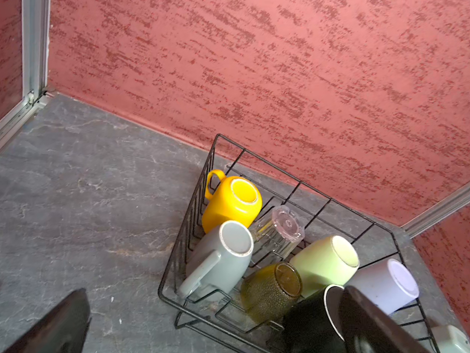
If you scanned the image starting at its left edge, which would you reach last, the lilac tumbler or the yellow mug? -> the lilac tumbler
Which direction, right or left, is a sideways-moving arm going if it passes over the yellow mug before the lilac tumbler? -> right
